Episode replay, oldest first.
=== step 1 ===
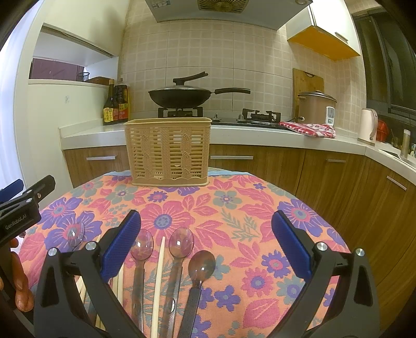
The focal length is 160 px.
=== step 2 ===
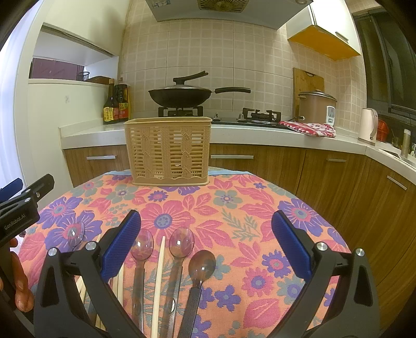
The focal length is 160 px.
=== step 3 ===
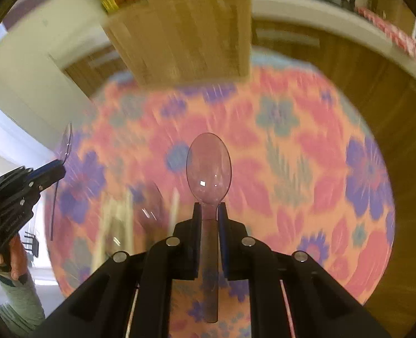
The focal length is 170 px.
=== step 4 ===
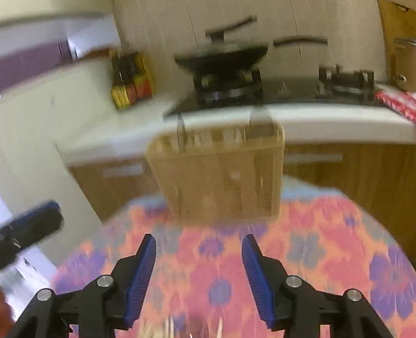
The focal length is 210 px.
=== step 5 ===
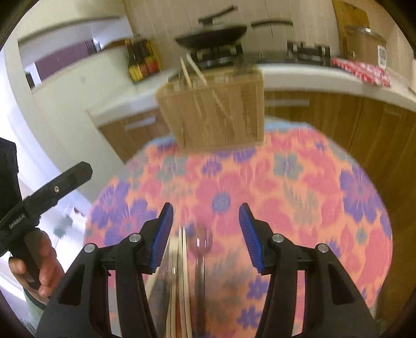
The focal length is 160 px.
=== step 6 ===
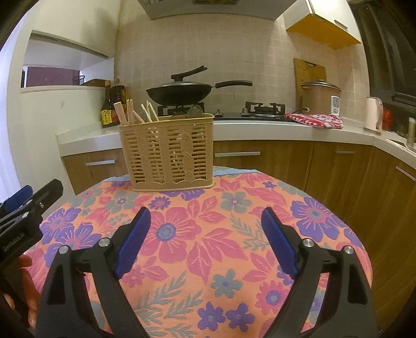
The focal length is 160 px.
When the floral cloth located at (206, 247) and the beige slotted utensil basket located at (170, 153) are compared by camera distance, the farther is the beige slotted utensil basket.
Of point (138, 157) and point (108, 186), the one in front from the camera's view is point (138, 157).
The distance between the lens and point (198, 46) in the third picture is 17.0 cm.
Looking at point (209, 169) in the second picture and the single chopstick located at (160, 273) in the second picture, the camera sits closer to the single chopstick located at (160, 273) in the second picture.
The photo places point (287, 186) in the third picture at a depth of 16.7 cm.
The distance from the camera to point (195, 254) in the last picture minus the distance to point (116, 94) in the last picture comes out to -59.0 cm.
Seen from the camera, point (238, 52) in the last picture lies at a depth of 83.6 cm.
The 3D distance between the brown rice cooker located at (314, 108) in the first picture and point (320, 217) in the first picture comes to 78.9 cm.
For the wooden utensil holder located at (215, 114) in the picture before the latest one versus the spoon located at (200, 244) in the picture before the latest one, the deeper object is the wooden utensil holder.
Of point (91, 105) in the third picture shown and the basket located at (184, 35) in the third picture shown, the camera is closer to the basket located at (184, 35) in the third picture shown.
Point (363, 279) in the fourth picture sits 20.0 cm from the camera.
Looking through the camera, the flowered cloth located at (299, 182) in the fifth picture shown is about 23.3 cm away.
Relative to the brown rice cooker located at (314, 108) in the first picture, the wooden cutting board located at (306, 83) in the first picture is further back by 17.9 cm.
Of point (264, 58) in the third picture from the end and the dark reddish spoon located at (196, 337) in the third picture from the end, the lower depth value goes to the dark reddish spoon located at (196, 337) in the third picture from the end.
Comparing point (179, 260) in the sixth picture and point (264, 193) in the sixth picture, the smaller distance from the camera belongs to point (179, 260) in the sixth picture.
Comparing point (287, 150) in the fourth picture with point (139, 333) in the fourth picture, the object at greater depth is point (287, 150) in the fourth picture.
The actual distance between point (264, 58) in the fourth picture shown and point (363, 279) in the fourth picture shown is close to 90.6 cm.
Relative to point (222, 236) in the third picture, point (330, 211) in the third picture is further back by 6.1 cm.
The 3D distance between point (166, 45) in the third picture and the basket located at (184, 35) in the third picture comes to 2.8 cm.
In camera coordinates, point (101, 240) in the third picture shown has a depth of 17.6 cm.
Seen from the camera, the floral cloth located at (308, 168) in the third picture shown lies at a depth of 16.9 cm.
